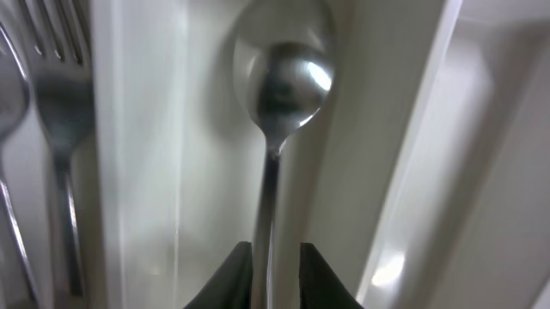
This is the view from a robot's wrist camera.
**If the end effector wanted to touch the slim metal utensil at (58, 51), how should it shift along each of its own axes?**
Left: 90mm, up: 62mm, forward: 50mm.

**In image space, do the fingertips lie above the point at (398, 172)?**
No.

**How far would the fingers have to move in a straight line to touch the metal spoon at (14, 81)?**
128mm.

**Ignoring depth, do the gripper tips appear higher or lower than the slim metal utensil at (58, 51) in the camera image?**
Lower.

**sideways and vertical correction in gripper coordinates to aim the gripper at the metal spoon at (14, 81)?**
Left: 109mm, up: 51mm.

